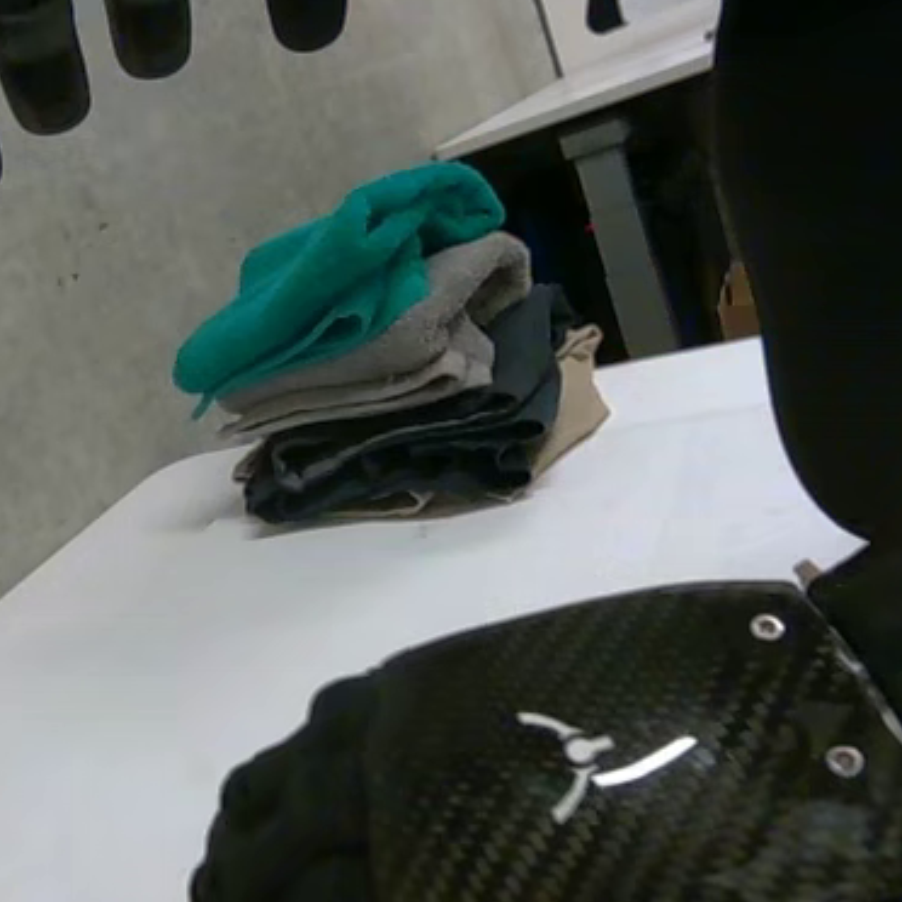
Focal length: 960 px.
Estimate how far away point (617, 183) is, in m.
1.628
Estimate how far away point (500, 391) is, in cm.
57.2
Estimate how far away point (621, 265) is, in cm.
167.8
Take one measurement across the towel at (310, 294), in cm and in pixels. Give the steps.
Physical span ≈ 25.8 cm
Opposite edges: (173, 374), (492, 190)
Apparent span = √((492 − 173)² + (374 − 190)²) = 368 px
